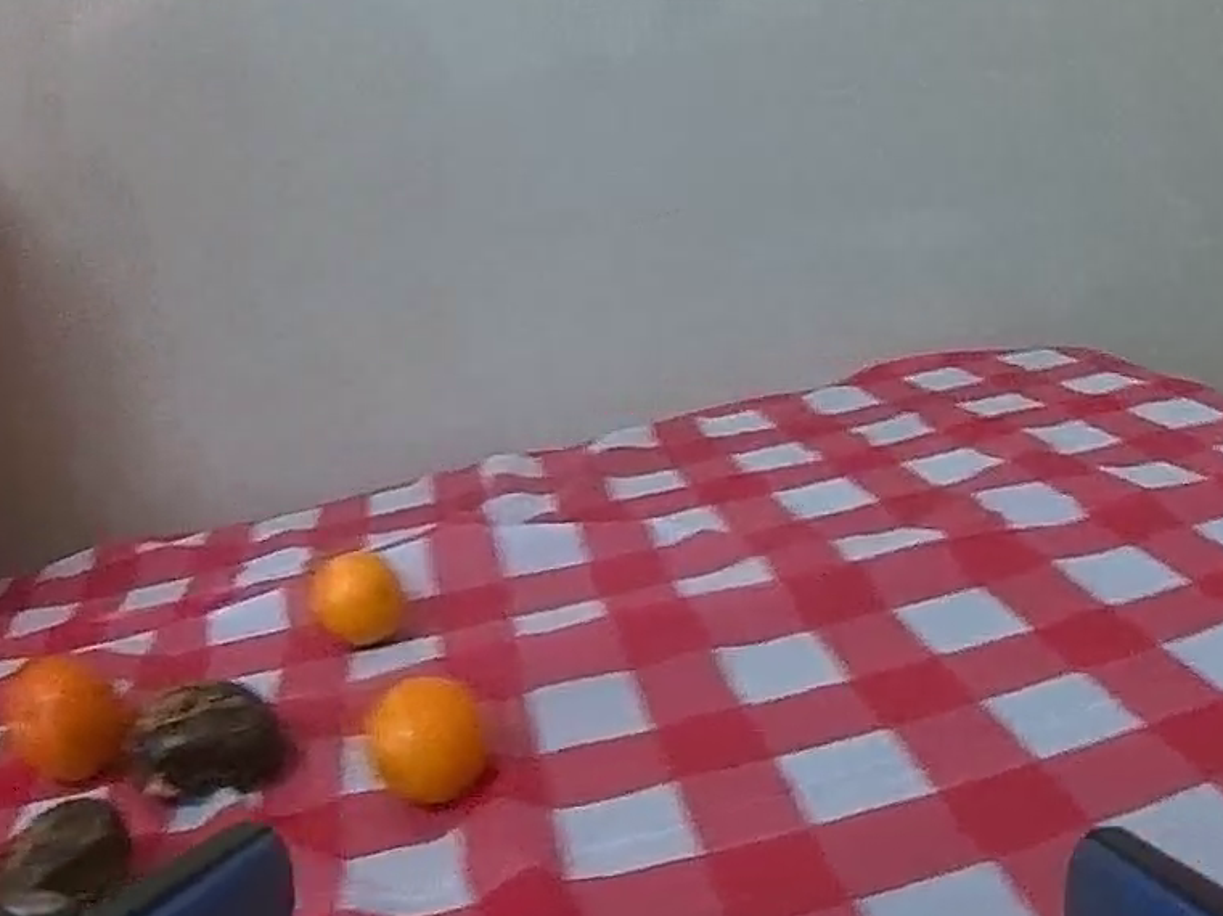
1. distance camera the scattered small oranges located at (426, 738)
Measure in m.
It's about 0.286 m away.
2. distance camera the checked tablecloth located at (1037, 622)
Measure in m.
It's about 0.335 m away.
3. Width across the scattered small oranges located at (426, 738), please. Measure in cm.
Something like 3.2 cm.
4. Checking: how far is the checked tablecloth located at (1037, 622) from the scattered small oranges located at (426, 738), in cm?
Roughly 17.4 cm in a straight line.
